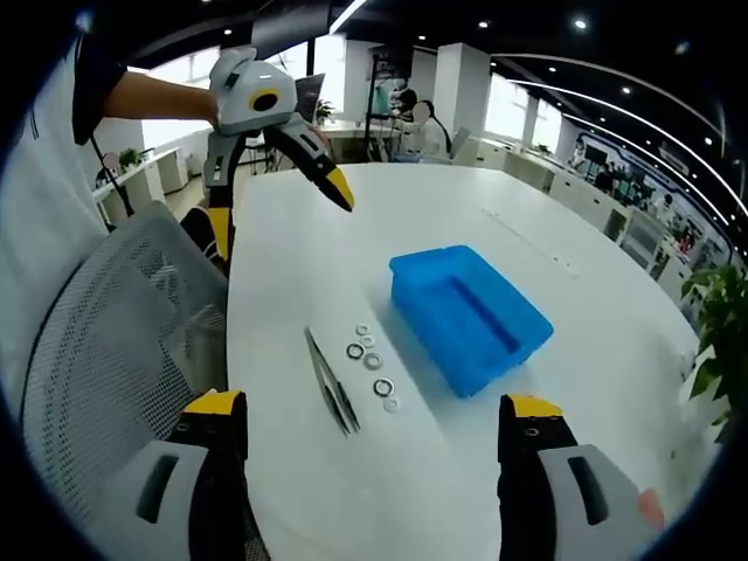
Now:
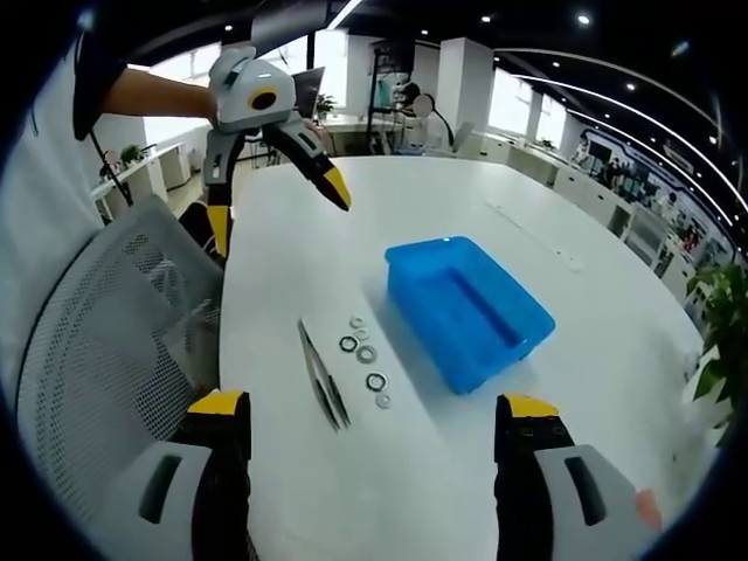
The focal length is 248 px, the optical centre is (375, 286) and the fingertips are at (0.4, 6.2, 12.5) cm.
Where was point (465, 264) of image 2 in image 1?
[466, 272]
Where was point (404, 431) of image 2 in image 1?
[411, 434]
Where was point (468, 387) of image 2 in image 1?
[470, 390]
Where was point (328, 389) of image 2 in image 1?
[337, 395]
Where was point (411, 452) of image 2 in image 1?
[418, 454]
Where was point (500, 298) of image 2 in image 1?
[500, 305]
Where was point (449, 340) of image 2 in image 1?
[453, 346]
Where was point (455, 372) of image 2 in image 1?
[458, 376]
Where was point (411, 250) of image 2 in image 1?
[415, 259]
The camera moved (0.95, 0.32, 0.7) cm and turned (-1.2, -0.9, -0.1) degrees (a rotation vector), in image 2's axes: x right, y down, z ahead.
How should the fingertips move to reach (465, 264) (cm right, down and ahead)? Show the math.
Same point in image 1: (466, 272)
Lens distortion: small
Corrected for the turn = (466, 272) rotated by (1.2, 0.9, 0.1) degrees = (471, 267)
Disparity in x = 471 − 465 = 6 px, too small to triangulate
Estimated depth ≈ 30.8 cm
Right of the camera ≈ 11.7 cm
Down from the camera ≈ -2.8 cm
From the fingertips = (right, down, depth) − fingertips = (11.7, -2.8, 30.8) − (0.4, 6.2, 12.5) = (11.3, -9.0, 18.3) cm
If I closed now, would that point be between the fingertips? no
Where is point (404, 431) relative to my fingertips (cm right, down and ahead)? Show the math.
Same point in image 1: (411, 434)
Lens distortion: too large to triangulate
Estimated depth ≈ 17.4 cm
Right of the camera ≈ 2.3 cm
Down from the camera ≈ 11.7 cm
From the fingertips = (right, down, depth) − fingertips = (2.3, 11.7, 17.4) − (0.4, 6.2, 12.5) = (1.9, 5.5, 4.9) cm
If I closed now, would that point be between the fingertips? no
